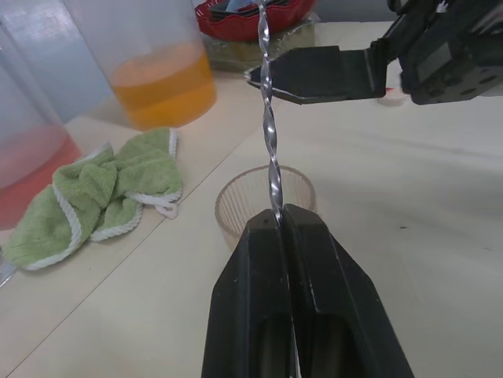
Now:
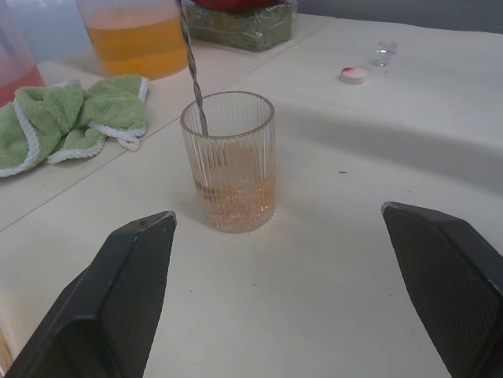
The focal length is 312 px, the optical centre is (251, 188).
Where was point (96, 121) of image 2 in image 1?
[131, 190]
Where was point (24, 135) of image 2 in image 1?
[66, 218]
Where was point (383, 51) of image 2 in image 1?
hidden
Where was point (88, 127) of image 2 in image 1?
[124, 197]
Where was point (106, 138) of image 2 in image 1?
[144, 206]
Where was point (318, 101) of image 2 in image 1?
[359, 134]
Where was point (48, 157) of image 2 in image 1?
[90, 235]
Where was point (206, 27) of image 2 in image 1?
[226, 59]
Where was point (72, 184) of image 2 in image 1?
[117, 264]
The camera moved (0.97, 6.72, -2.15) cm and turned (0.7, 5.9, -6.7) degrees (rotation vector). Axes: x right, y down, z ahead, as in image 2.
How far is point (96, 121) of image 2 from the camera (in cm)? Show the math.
In image 1: (131, 190)
Lens distortion: small
Without the rotation = (131, 190) rotated by (-0.7, -5.9, 6.7) degrees = (93, 177)
Shift in y = 177 - 121 = 56 px
Pixels from centre = 177 - 188 = -11 px
Depth = (focal length * move down - pixels from centre * move ahead) / shift = (312 * 6.72 - (-11) * (-2.15)) / 56 = (2096.64 - 23.65) / 56 = 2072.99 / 56 = 37.0 cm
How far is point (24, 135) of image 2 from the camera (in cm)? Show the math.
In image 1: (66, 218)
Lens distortion: small
Without the rotation = (66, 218) rotated by (-0.7, -5.9, 6.7) degrees = (17, 199)
Shift in y = 199 - 135 = 64 px
Pixels from centre = 199 - 188 = 11 px
Depth = (focal length * move down - pixels from centre * move ahead) / shift = (312 * 6.72 - 11 * (-2.15)) / 64 = (2096.64 - (-23.65)) / 64 = 2120.29 / 64 = 33.1 cm
